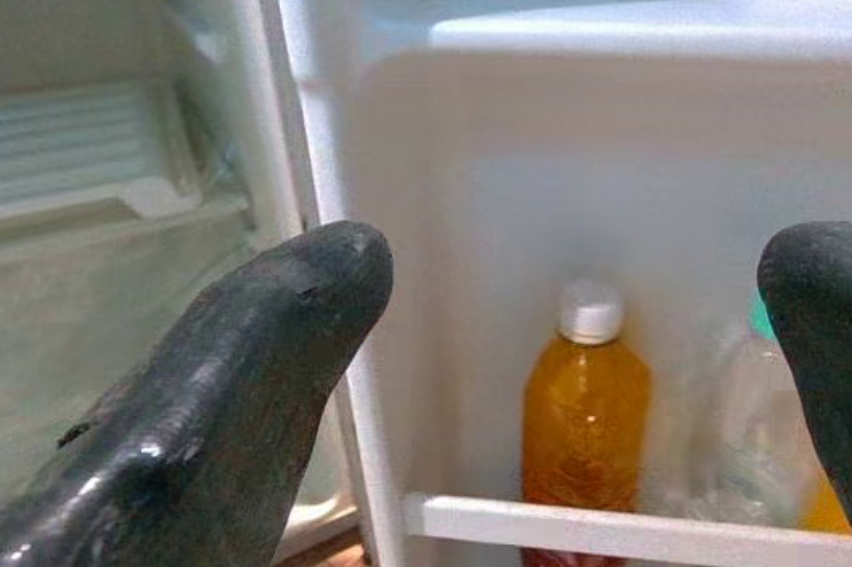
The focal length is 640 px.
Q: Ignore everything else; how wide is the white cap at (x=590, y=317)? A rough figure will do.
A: Roughly 3cm.
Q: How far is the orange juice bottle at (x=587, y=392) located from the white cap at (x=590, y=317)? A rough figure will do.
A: Roughly 4cm.
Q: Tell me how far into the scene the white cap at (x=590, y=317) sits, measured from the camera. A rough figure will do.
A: It's 28cm away.
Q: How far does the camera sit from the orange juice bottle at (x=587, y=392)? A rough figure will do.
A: About 29cm from the camera.
